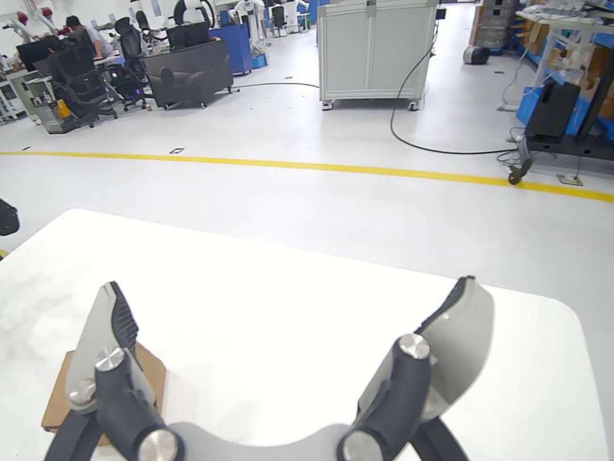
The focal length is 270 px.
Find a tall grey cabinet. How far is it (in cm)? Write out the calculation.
Position in the image: (372, 43)
Edges: (317, 41), (432, 42)
Apparent span = √((432 - 317)² + (42 - 41)²) = 115 px
True span ≈ 88.0 cm
Depth = focal length × true span / apparent span = 270 × 88.0 / 115 = 206.6 cm
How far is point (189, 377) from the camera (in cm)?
34.2
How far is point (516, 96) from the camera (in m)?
2.486
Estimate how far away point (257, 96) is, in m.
3.347
